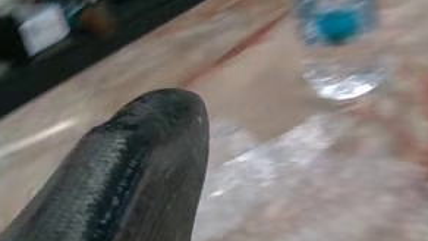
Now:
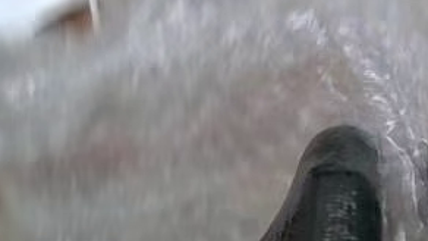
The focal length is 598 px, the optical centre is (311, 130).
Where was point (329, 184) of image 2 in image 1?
on the gripper
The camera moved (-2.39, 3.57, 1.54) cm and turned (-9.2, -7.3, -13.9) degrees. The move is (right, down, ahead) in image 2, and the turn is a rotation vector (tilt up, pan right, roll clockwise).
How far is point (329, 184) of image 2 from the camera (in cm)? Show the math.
In image 1: it moves with the camera, so can't triangulate
Estimated depth ≈ 7.2 cm
